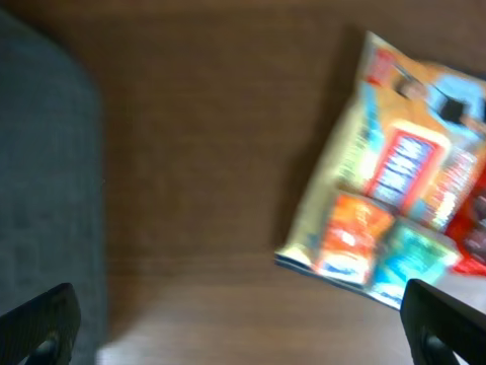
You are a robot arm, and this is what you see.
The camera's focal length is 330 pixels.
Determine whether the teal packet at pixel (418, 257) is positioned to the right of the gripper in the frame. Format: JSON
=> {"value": true}
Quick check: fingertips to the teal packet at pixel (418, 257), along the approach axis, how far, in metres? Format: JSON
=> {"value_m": 0.145}
